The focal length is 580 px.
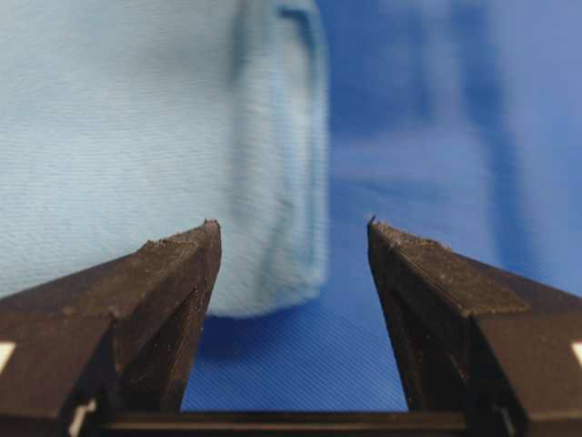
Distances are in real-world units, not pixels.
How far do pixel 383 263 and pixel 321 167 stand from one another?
96mm

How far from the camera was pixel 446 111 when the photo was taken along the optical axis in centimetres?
24.1

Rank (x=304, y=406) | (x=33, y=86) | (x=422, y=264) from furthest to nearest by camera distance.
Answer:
(x=33, y=86) → (x=304, y=406) → (x=422, y=264)

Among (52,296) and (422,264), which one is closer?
(52,296)

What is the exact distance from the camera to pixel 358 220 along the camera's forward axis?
0.749 ft

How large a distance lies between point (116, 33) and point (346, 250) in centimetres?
13.9

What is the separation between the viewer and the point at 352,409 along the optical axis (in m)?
0.21

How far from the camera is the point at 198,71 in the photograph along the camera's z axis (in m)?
0.24

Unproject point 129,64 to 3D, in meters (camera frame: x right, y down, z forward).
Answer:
(-0.065, -0.065, 0.248)

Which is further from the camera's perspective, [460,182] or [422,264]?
[460,182]

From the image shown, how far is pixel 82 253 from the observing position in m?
0.21

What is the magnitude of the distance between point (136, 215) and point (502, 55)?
0.17m

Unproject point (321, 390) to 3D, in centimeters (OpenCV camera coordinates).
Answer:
(1.5, 6.3, 20.8)

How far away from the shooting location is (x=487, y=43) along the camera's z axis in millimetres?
250

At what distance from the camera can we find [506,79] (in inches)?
9.59

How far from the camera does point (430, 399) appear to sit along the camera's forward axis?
0.12m

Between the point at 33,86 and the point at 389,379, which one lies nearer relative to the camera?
the point at 389,379

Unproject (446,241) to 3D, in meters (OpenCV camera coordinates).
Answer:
(0.064, 0.010, 0.223)

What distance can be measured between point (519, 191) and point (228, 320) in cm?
12.4

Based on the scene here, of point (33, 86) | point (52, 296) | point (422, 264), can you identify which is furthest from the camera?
point (33, 86)

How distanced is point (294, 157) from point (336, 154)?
0.02 metres

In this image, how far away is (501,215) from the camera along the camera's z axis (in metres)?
0.22

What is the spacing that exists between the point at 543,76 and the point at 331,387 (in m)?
0.16
